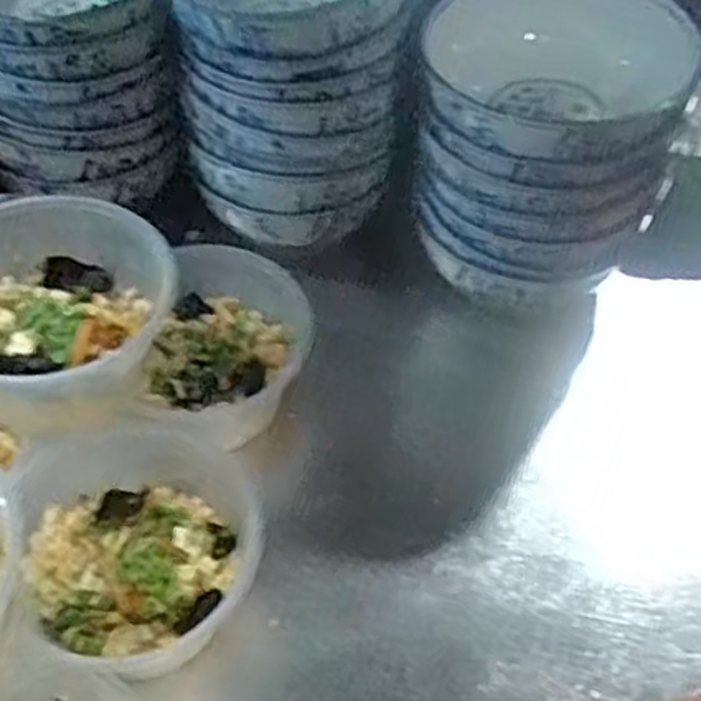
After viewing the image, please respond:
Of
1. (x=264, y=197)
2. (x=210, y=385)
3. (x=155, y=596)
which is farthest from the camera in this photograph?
(x=264, y=197)

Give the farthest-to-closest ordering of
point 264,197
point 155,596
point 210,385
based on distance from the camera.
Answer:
1. point 264,197
2. point 210,385
3. point 155,596

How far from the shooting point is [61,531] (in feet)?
2.00

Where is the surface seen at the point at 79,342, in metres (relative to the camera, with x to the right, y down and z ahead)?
(-0.179, -0.006, 0.606)

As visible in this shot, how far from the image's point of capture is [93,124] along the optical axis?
0.78 metres

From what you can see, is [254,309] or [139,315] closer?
[139,315]

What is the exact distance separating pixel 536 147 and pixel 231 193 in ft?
0.90

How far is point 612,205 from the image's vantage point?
699 millimetres

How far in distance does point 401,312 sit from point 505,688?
0.33m

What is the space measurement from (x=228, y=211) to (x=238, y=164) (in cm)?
6.0

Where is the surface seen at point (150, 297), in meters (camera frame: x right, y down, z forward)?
(-0.141, -0.037, 0.652)

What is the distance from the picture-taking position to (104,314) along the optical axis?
628mm

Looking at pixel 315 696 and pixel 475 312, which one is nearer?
pixel 315 696

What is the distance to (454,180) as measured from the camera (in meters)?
0.71

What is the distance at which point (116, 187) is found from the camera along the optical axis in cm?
82.1

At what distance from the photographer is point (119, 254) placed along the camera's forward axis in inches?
25.84

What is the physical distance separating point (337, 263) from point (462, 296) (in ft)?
0.38

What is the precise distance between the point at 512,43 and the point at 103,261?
36.9 cm

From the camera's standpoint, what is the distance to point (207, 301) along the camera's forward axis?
0.78 m

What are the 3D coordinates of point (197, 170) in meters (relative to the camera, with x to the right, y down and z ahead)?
(-0.136, -0.159, 0.812)

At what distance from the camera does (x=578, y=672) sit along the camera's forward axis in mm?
631

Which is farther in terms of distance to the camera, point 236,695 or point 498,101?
point 498,101

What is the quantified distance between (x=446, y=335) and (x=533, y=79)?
0.748ft
